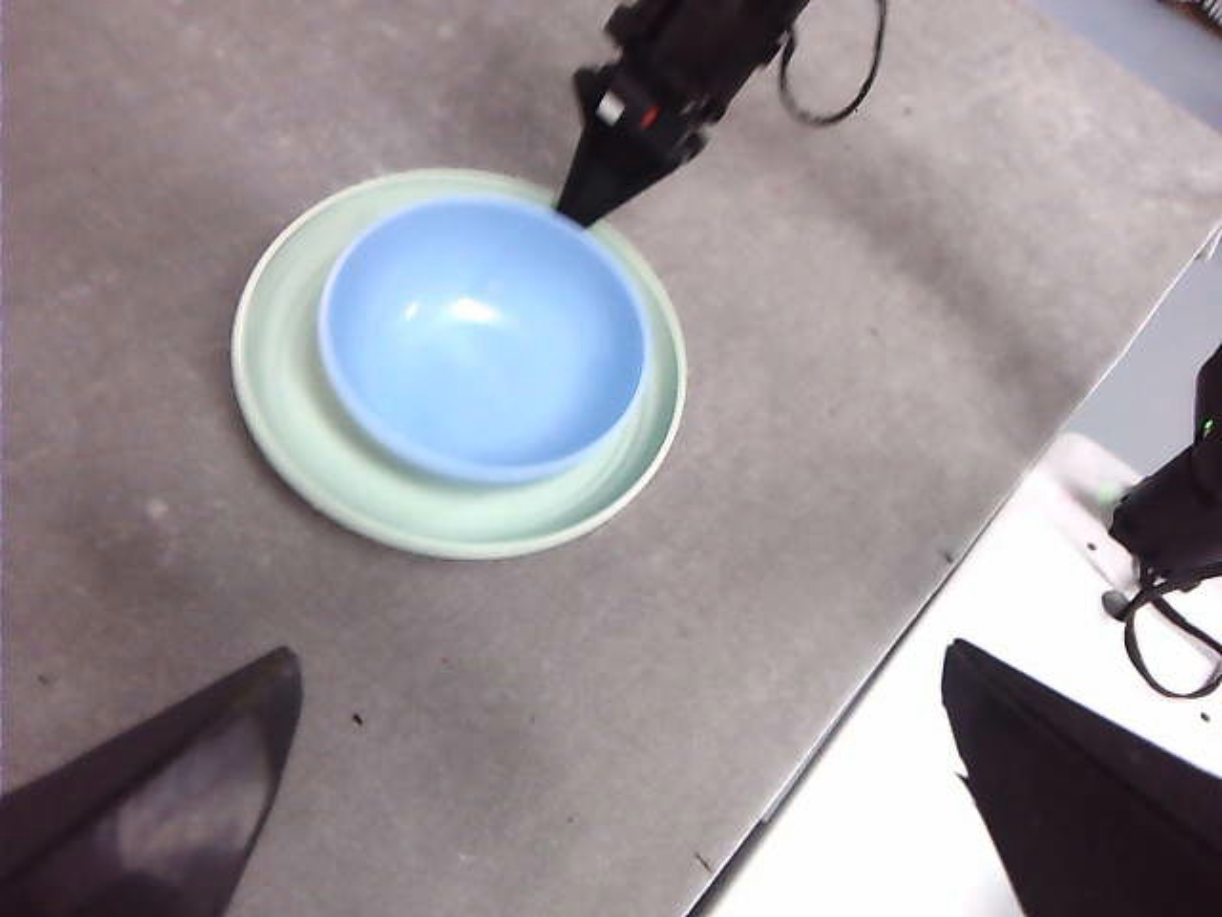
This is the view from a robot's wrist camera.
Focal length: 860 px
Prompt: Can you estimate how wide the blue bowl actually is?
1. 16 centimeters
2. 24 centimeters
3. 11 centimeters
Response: 1. 16 centimeters

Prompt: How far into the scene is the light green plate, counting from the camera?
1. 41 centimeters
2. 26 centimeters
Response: 1. 41 centimeters

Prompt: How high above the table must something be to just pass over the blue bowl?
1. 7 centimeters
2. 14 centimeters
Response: 1. 7 centimeters

